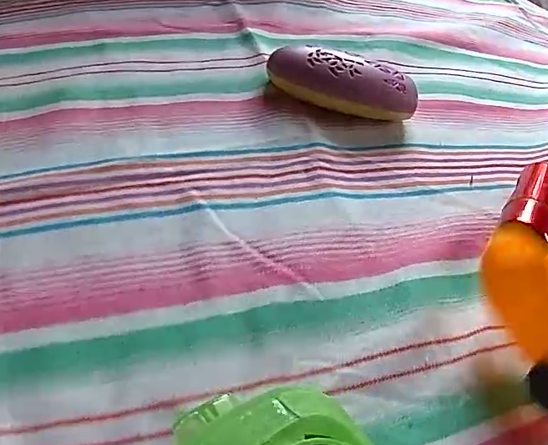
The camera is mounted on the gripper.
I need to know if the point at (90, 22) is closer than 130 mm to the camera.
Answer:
No
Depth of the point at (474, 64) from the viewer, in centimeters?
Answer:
~34.1 cm
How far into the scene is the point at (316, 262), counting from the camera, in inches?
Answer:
~7.1 in
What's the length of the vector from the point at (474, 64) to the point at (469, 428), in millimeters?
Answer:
~280 mm
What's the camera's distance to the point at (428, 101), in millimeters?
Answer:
~284 mm
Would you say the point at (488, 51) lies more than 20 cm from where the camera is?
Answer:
Yes
